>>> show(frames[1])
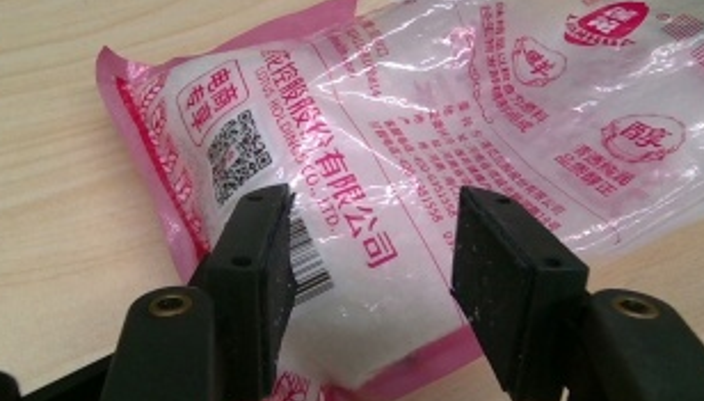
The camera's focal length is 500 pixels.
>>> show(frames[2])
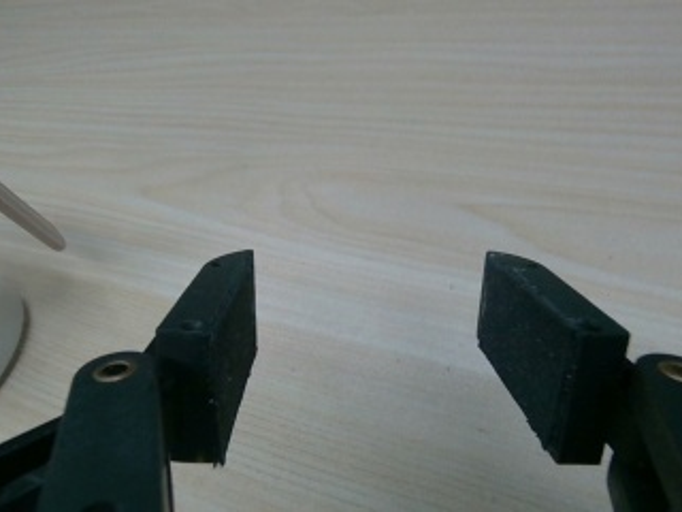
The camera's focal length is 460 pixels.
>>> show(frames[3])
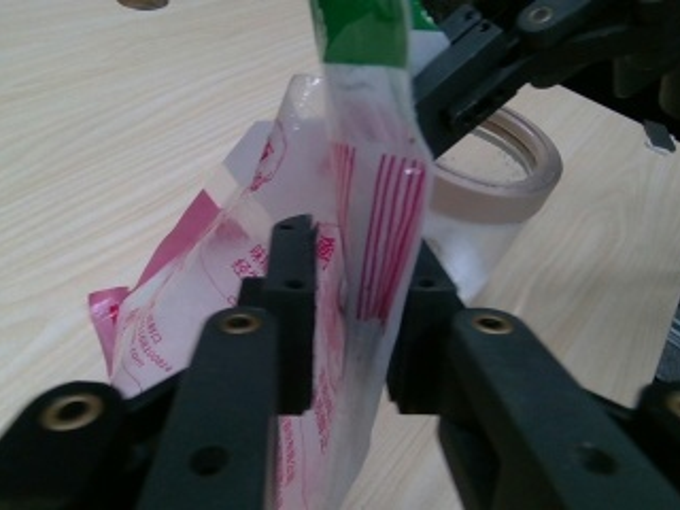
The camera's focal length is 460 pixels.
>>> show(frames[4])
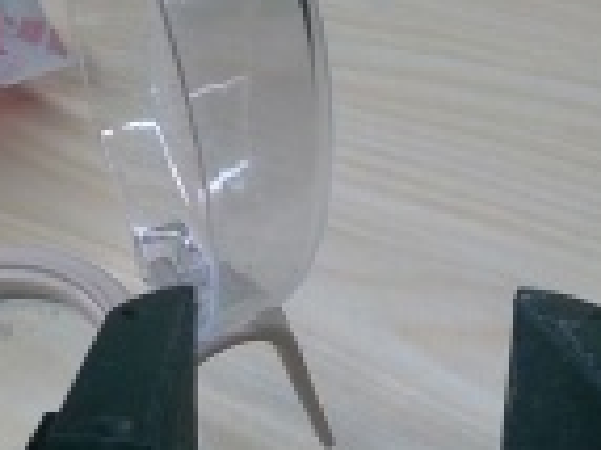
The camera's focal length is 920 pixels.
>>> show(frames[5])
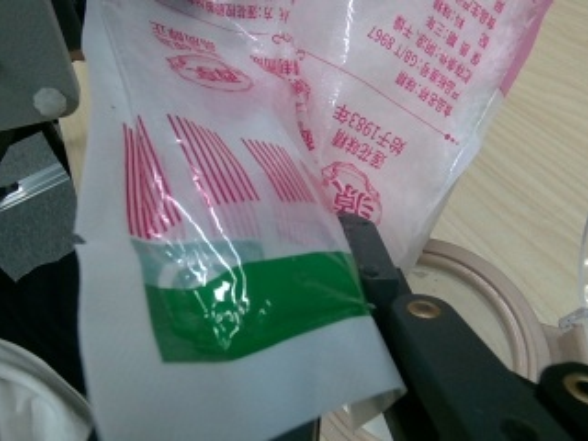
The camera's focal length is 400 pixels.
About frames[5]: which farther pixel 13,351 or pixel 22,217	Pixel 22,217
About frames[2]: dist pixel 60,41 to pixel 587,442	44 cm
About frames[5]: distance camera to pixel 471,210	25 cm
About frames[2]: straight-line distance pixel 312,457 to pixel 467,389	5 cm
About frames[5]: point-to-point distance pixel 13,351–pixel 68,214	109 cm
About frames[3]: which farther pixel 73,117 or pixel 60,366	Pixel 73,117
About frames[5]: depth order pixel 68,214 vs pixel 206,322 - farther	Pixel 68,214
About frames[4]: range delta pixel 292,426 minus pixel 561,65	-8 cm
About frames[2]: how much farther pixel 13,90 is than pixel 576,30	8 cm
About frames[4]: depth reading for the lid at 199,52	12 cm
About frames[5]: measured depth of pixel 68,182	134 cm
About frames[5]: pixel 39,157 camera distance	144 cm
